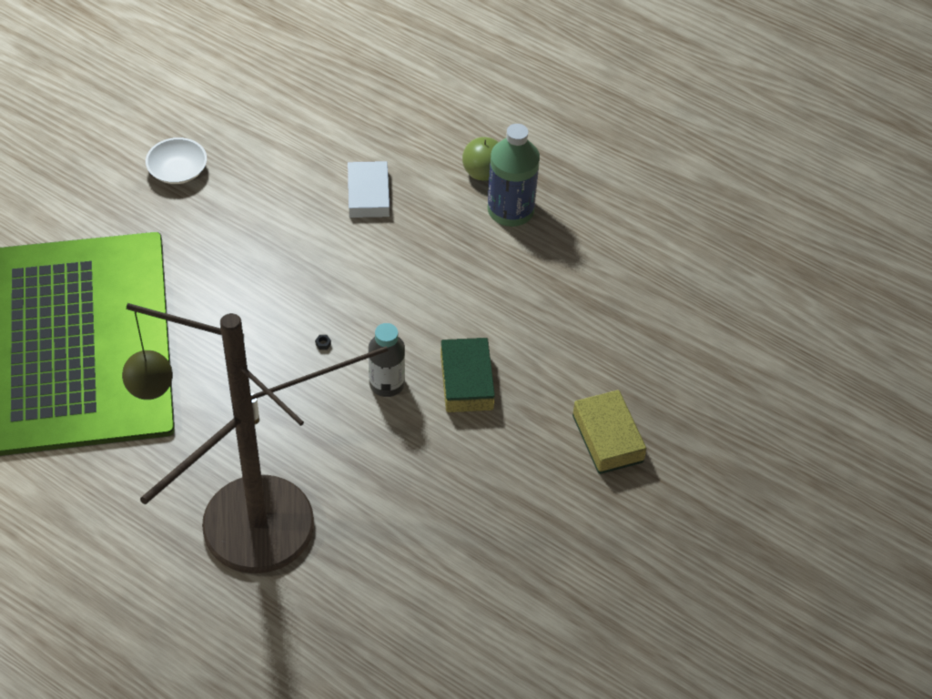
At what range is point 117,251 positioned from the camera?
2.26 m

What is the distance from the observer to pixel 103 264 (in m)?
2.24

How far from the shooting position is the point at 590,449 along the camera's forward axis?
6.832 ft

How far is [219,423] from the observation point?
210.2 centimetres

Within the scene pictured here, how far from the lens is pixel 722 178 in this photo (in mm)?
2401

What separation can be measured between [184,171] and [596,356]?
0.69 metres

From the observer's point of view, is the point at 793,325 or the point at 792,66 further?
the point at 792,66

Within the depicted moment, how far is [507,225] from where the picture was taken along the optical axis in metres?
2.33

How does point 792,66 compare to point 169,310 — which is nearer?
point 169,310

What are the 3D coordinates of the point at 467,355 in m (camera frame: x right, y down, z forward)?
(0.002, 0.008, 2.141)

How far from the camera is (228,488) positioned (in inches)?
79.76

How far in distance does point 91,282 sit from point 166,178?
0.22m

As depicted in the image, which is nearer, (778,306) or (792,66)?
(778,306)

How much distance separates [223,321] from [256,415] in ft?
1.15

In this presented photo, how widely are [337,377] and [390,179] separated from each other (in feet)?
1.23

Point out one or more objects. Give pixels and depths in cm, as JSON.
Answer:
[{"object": "laptop", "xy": [79, 342], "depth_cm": 215.8}]

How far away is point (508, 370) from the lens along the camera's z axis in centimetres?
217.0

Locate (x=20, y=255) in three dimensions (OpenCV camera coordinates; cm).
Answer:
(-63.3, -13.4, 224.9)
